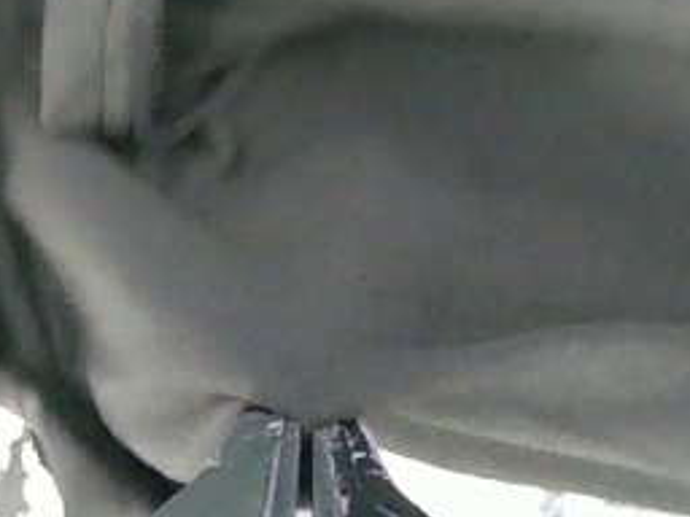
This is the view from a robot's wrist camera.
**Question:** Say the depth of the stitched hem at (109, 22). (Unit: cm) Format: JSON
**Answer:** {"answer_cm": 20.4}

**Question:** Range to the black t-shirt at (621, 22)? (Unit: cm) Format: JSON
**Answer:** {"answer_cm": 20.3}

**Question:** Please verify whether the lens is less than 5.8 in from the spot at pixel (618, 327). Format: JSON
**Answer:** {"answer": false}

